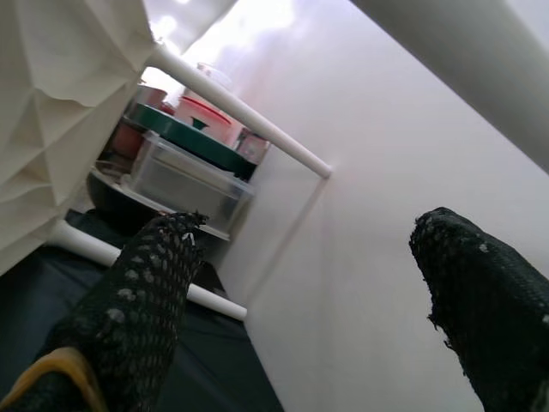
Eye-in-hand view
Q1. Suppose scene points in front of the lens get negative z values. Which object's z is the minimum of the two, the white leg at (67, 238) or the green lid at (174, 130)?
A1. the green lid

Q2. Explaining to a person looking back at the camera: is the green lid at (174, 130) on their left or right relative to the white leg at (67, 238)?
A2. left

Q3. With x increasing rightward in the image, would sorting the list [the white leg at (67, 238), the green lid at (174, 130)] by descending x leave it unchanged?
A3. no

